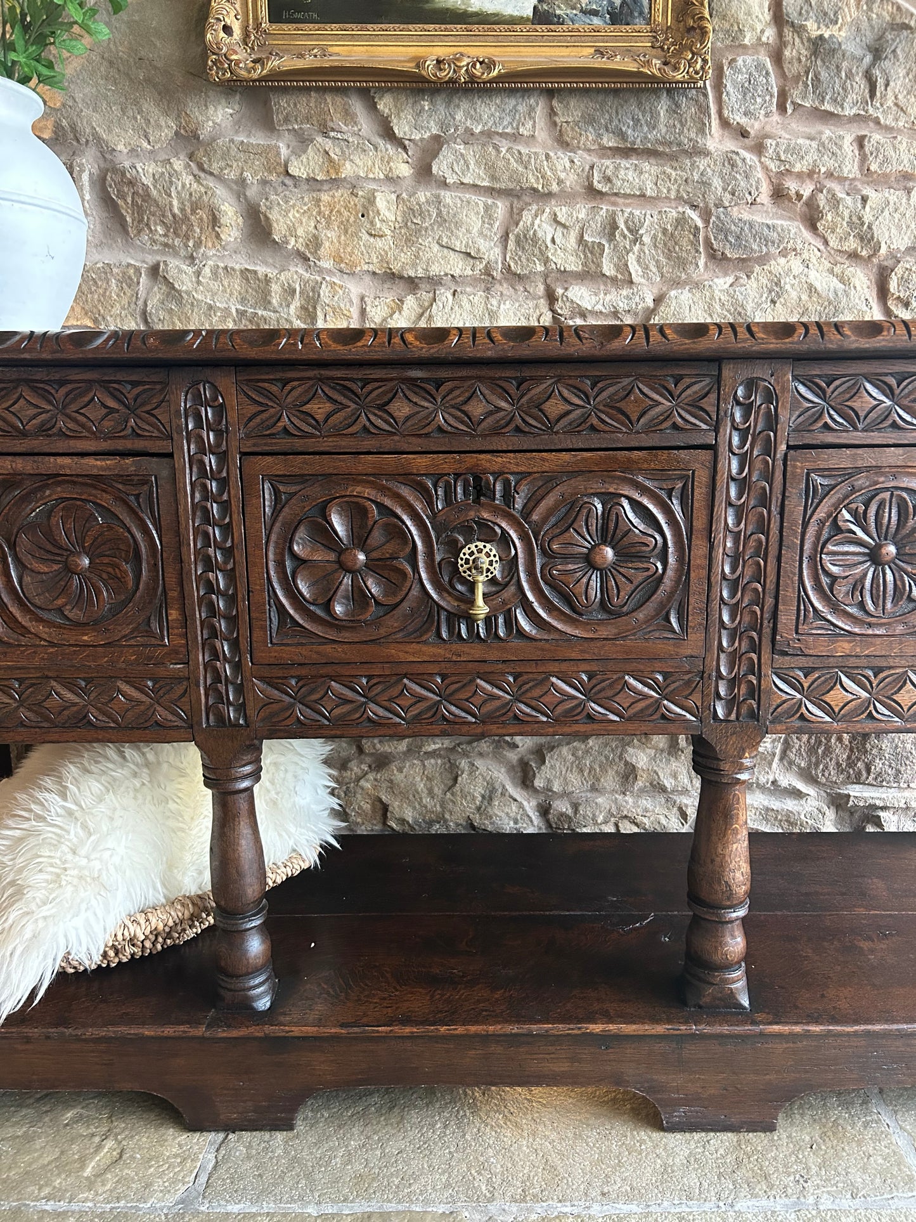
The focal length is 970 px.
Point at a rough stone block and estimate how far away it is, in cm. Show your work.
Position in the image: (388, 231)
Opposite edges: (264, 221), (496, 241)
Size in the image = sqrt((496 - 264)**2 + (241 - 221)**2) = 233 px
Actual size ~ 28.0 cm
Depth = focal length * actual size / size in the image = 970 * 28.0 / 233 = 116.6 cm
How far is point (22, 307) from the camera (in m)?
0.899
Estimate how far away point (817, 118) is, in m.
1.141
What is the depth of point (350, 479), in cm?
81.0
